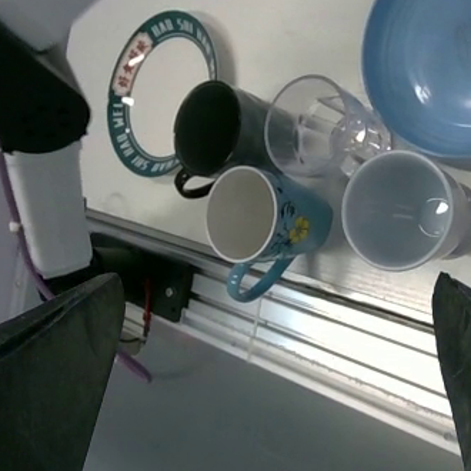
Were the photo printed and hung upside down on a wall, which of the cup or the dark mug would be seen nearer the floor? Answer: the dark mug
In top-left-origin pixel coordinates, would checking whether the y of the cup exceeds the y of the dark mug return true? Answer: yes
